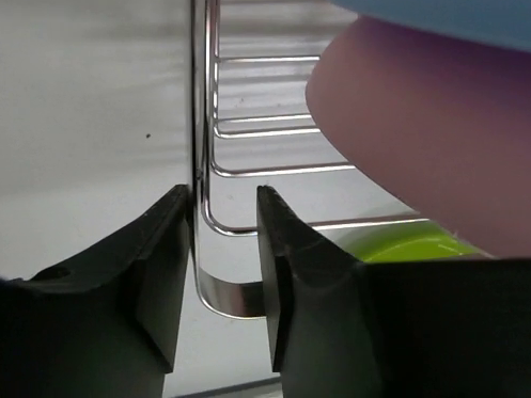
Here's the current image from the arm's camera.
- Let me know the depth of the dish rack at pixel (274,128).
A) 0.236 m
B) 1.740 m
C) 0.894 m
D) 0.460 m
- A
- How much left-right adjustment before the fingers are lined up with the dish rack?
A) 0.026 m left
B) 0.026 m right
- B
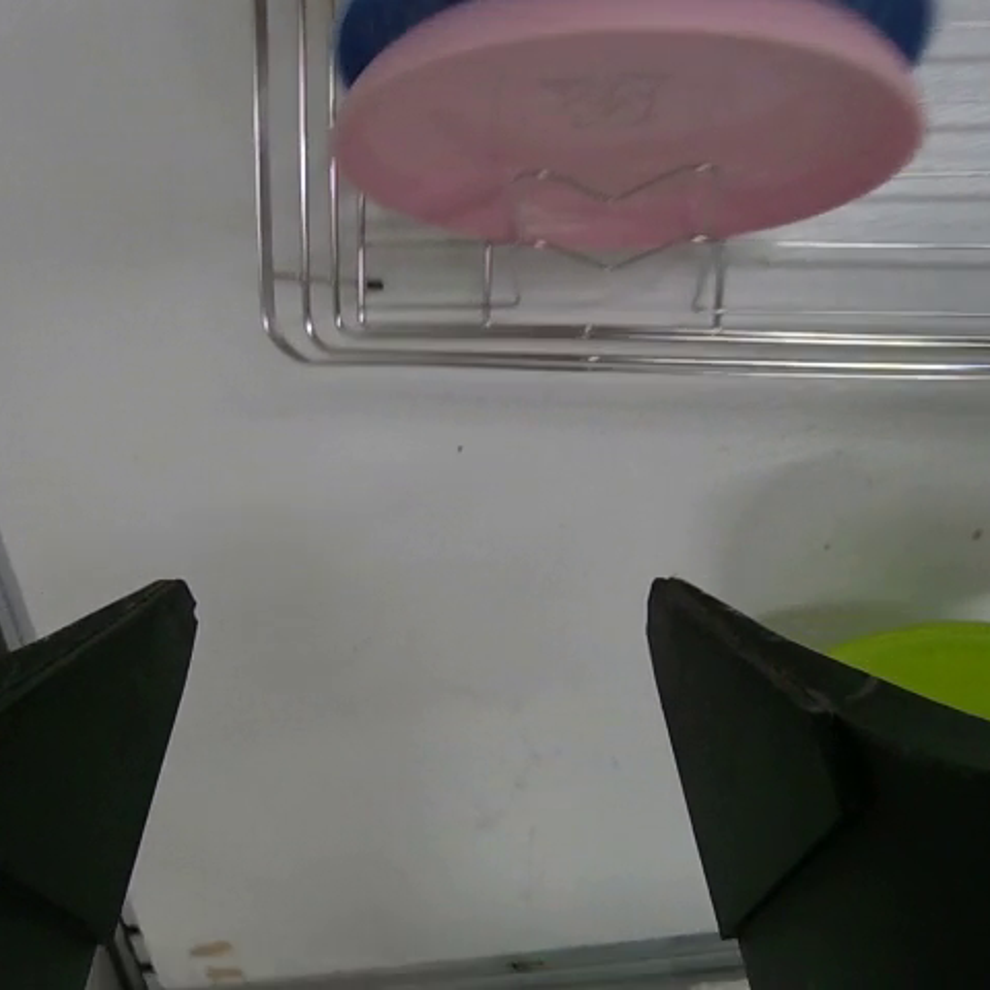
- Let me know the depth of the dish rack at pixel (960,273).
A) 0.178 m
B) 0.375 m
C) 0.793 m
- B
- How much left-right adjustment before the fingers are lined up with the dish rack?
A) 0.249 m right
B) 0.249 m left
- A
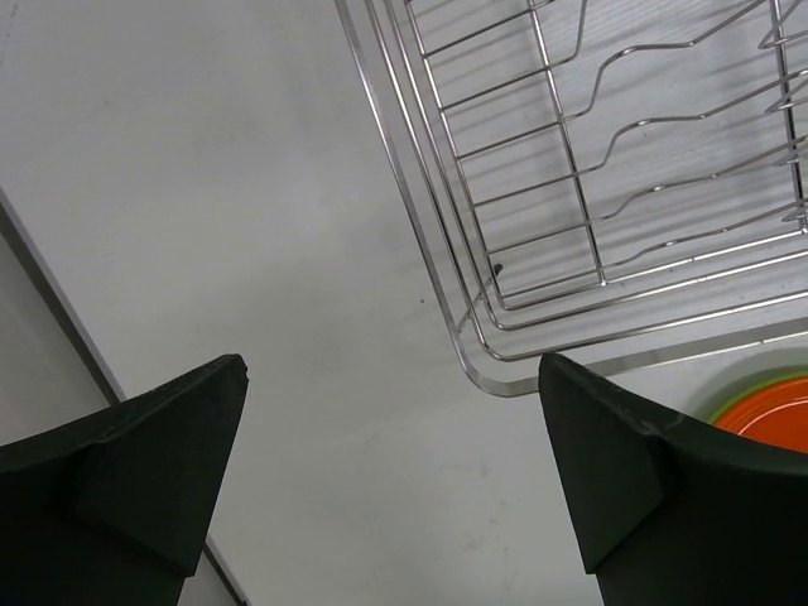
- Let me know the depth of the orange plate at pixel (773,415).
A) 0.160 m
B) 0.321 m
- B
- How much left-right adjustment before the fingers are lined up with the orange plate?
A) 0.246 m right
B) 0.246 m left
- A
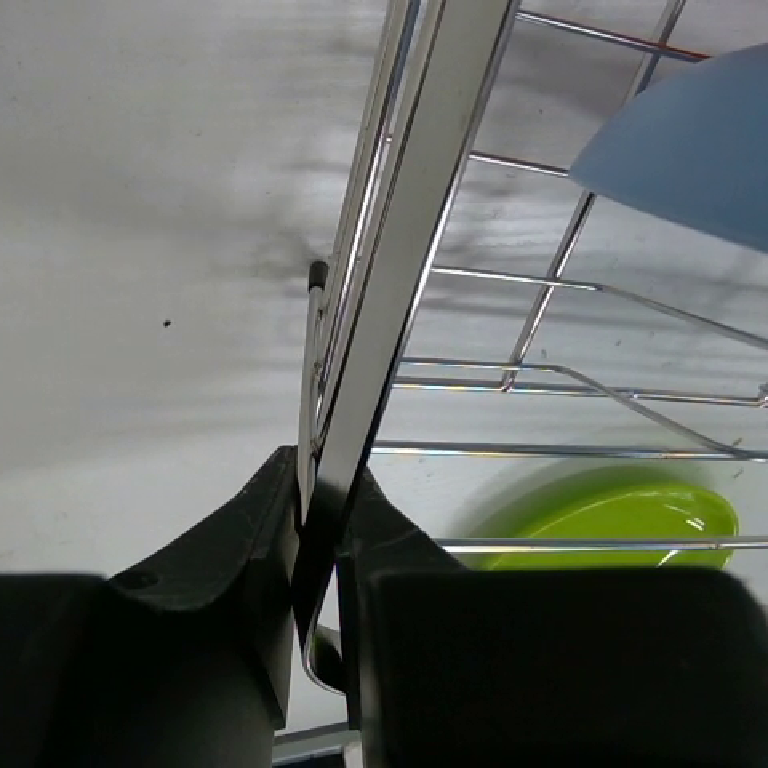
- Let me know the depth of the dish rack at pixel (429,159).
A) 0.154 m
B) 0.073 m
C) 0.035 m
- B
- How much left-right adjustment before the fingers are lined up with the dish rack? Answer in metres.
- 0.016 m right
